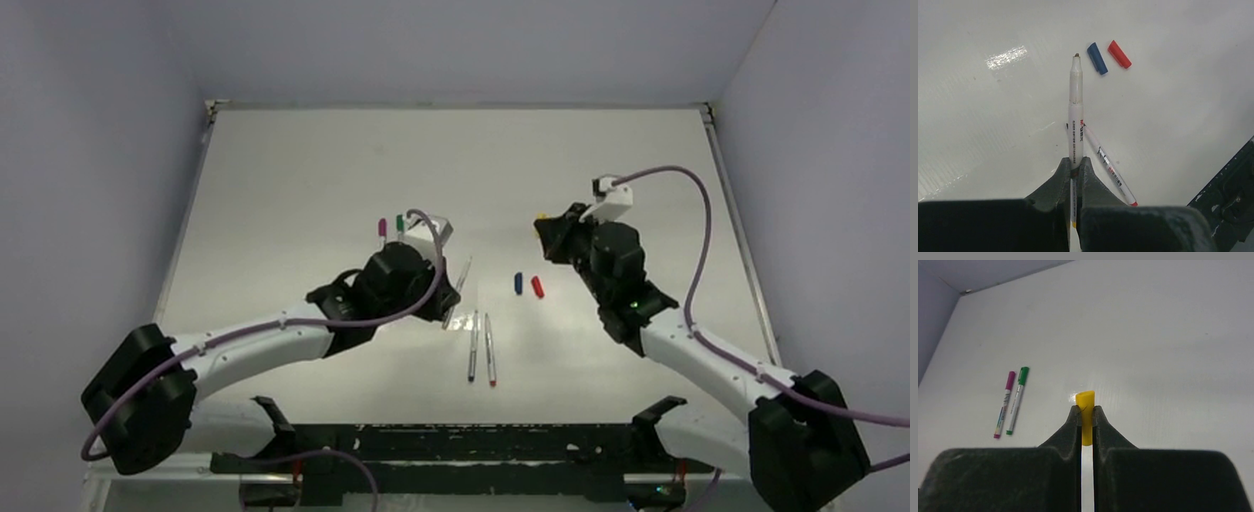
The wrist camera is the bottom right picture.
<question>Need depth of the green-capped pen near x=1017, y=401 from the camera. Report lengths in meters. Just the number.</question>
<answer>0.407</answer>
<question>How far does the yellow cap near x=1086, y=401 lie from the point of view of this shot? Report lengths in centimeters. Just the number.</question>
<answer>14.1</answer>
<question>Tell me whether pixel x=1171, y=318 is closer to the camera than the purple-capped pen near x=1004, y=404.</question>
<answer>Yes.</answer>
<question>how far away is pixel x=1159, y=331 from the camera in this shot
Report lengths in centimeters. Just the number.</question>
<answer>33.0</answer>
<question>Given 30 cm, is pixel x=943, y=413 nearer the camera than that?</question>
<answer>No.</answer>
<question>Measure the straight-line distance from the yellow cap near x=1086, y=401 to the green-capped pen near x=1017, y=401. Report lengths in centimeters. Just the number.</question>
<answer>30.1</answer>
